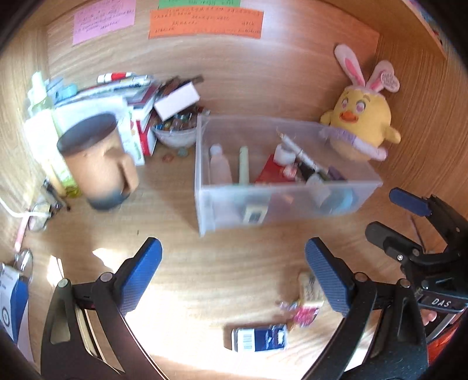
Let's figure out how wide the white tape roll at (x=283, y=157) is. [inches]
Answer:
Roughly 1.4 in.
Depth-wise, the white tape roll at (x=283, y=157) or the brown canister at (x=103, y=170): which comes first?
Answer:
It's the brown canister.
